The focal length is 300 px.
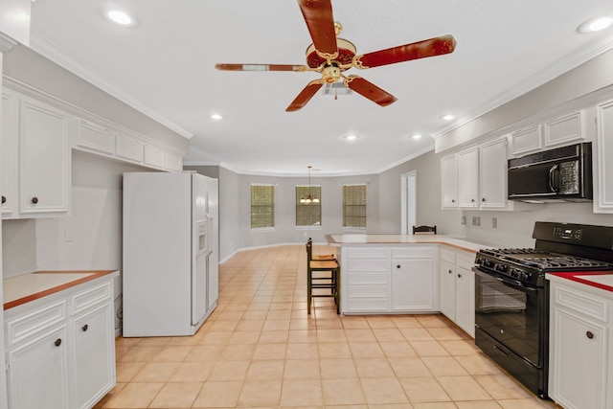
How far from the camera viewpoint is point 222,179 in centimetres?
731

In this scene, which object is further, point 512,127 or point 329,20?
point 512,127

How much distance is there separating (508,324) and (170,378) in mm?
2795

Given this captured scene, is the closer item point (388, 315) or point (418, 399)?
point (418, 399)

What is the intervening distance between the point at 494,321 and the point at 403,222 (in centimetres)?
474

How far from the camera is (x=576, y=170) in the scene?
2.21 m

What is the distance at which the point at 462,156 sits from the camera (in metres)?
3.73

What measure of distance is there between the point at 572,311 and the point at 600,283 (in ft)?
0.87

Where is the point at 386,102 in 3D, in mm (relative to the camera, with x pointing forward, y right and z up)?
(2109, 567, 726)

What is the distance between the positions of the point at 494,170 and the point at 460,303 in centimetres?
146

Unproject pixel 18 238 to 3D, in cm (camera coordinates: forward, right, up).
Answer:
(212, -205, -24)

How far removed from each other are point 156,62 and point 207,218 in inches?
73.2

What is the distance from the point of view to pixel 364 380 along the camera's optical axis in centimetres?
240

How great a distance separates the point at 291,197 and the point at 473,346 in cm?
758

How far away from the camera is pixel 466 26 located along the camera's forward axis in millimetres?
1851

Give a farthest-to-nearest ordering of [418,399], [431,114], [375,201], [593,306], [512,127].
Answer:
1. [375,201]
2. [431,114]
3. [512,127]
4. [418,399]
5. [593,306]

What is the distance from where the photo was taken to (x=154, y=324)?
3.21 metres

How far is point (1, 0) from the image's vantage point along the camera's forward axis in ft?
4.38

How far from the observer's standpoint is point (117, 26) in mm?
1847

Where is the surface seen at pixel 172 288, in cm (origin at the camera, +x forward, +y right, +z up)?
(321, -144, -91)

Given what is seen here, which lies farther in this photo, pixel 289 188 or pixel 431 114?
pixel 289 188

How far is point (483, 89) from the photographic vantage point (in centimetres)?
284

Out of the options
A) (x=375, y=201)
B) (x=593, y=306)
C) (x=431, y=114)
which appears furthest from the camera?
(x=375, y=201)
